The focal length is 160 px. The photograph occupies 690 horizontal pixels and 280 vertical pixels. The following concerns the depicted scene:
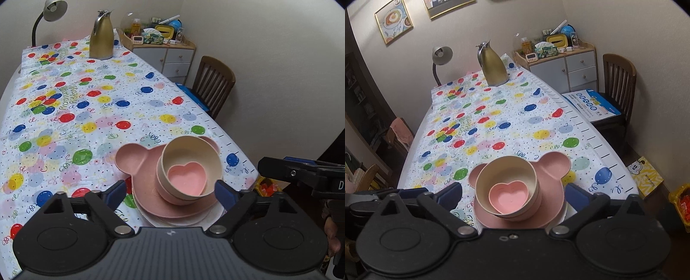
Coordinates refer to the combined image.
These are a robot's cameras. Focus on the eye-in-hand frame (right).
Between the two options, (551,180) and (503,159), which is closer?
(503,159)

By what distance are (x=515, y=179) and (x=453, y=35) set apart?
4.121ft

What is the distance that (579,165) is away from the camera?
0.374 metres

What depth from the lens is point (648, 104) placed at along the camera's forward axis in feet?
2.371

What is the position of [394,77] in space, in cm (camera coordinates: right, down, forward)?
(-105.0, -60.5, 102.2)

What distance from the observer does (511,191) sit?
0.295 metres

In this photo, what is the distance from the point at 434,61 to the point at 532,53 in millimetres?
659

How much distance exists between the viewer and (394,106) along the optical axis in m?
1.168

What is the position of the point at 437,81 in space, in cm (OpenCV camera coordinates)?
(-56.7, -47.9, 102.7)

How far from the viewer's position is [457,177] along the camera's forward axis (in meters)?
0.469

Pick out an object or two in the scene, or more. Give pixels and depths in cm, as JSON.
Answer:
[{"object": "drawer cabinet", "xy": [569, 69], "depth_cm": 105.6}, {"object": "white plate", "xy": [562, 213], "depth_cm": 26.8}, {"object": "pink bear-shaped plate", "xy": [555, 167], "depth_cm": 33.9}, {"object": "balloon-print cloth", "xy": [495, 129], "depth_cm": 58.9}, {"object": "wooden chair", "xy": [619, 86], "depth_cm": 89.6}, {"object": "pink heart-shaped bowl", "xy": [508, 197], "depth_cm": 29.2}]

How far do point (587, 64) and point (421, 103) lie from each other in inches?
56.70

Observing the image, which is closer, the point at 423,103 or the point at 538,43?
the point at 538,43

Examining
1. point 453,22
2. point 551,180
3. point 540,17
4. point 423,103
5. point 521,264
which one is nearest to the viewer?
point 521,264

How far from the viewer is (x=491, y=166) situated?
0.980ft

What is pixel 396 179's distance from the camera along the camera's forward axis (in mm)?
1787

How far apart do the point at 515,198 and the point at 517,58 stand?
1.071 m

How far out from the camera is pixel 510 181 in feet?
1.023
